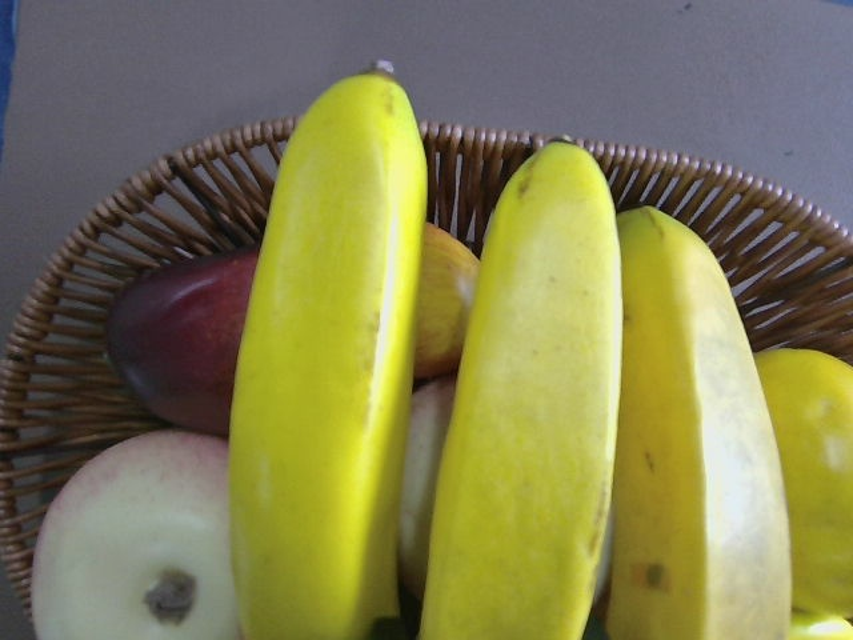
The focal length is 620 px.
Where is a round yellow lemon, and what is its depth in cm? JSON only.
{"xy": [807, 383], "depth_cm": 17.3}
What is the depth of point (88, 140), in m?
0.231
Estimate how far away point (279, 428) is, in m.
0.131
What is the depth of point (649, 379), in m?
0.157
